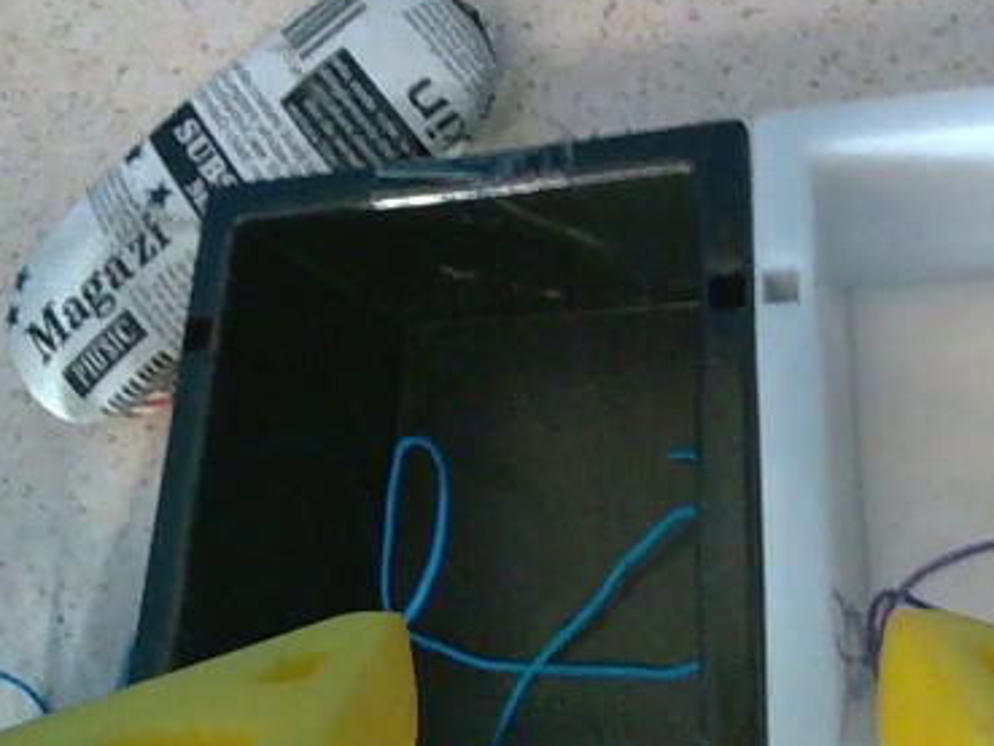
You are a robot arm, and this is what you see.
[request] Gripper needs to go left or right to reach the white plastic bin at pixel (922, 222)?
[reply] right
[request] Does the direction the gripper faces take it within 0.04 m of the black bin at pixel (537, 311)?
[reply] Nope.
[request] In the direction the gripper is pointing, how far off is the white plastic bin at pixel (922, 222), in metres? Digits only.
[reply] 0.127
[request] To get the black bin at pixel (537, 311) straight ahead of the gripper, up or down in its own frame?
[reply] down
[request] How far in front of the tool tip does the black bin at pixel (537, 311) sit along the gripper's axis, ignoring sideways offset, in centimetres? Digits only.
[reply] 17.6
